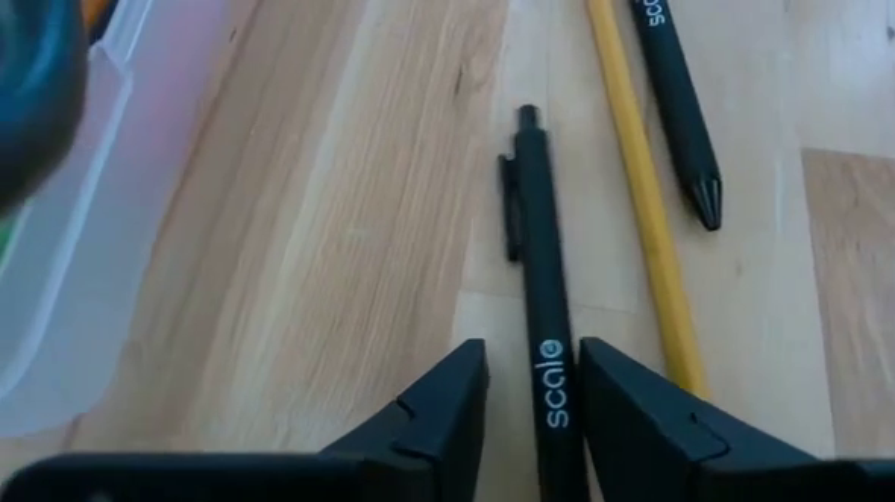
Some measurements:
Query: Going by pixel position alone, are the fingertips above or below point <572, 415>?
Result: above
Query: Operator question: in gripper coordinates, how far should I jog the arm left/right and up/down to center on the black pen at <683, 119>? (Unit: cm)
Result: right 3.6cm / up 5.1cm
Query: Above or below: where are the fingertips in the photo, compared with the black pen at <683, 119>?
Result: below
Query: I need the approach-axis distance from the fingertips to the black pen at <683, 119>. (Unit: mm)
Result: approx. 27mm
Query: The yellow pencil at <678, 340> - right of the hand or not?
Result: yes
